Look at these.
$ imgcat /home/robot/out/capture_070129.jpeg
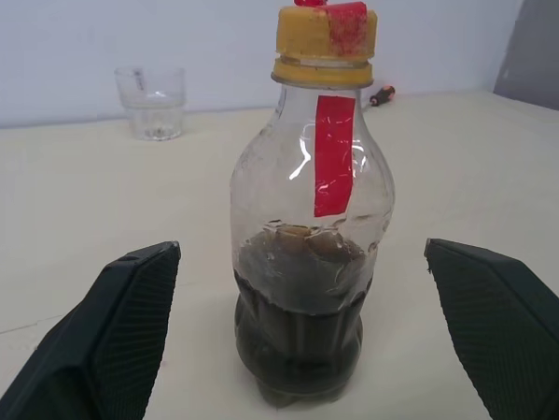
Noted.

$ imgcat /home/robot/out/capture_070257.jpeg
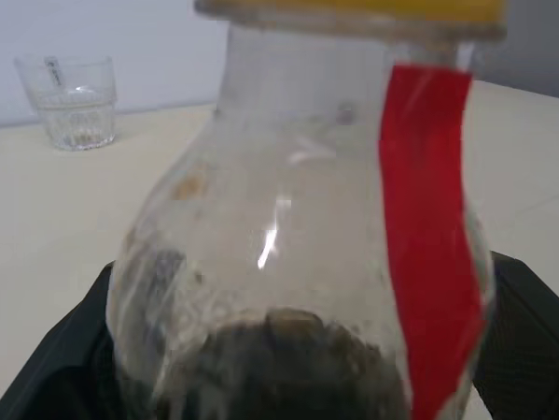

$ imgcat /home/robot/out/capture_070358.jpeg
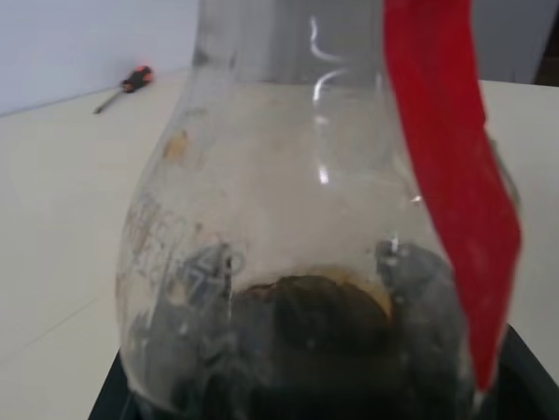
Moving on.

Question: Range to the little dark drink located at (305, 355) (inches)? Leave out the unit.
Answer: 2.5

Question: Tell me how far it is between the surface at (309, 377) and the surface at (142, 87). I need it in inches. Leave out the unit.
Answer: 24.4

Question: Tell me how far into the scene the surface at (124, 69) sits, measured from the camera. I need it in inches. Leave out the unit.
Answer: 23.4

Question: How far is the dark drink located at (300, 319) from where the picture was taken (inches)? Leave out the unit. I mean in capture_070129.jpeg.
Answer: 5.6

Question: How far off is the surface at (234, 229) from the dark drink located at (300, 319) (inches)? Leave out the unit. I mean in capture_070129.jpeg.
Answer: 1.7

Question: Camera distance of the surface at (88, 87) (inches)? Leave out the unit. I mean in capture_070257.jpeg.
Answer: 14.4

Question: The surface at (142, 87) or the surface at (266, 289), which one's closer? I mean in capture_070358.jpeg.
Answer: surface at (266, 289)

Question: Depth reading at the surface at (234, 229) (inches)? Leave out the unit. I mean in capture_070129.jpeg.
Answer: 5.8

